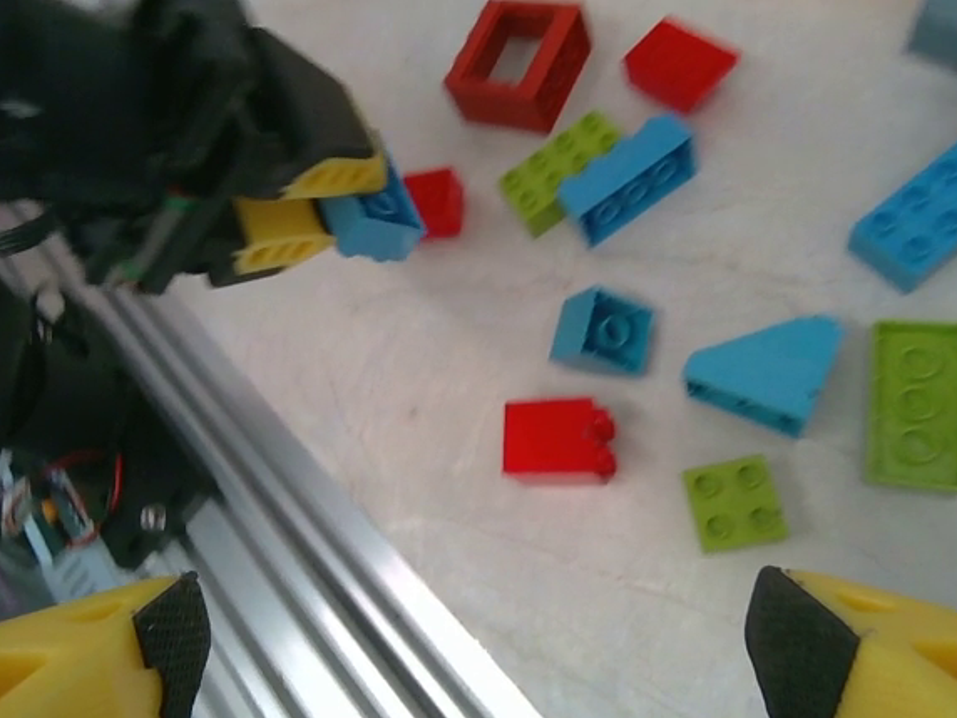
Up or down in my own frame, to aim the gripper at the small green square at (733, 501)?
Move down.
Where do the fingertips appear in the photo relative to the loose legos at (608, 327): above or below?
In the photo, the fingertips are below the loose legos at (608, 327).
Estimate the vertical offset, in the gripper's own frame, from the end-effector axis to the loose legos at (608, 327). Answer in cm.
It's 4.4 cm down.
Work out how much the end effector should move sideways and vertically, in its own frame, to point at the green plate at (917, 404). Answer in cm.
Shift 16.7 cm right and 5.0 cm down.
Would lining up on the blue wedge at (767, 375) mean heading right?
yes
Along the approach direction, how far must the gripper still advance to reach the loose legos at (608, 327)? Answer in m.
0.202 m forward.
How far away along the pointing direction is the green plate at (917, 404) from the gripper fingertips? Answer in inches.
5.7 in in the pointing direction.
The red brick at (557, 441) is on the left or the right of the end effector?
I'd say right.
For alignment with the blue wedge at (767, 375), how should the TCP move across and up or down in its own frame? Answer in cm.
It's 11.1 cm right and 4.2 cm down.
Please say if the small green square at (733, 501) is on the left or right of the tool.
Easy: right.
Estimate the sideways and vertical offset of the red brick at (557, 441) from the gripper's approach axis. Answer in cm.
Go 3.5 cm right and 7.5 cm down.
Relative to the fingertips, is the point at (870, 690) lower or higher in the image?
The point at (870, 690) is lower in the image.
